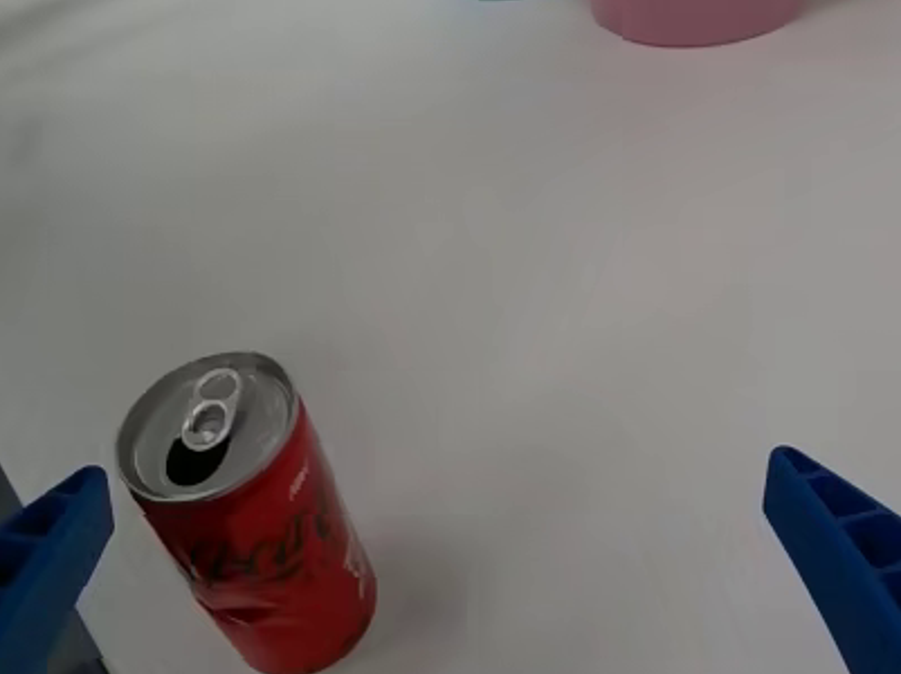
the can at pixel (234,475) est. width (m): 0.048
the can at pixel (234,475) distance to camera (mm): 228
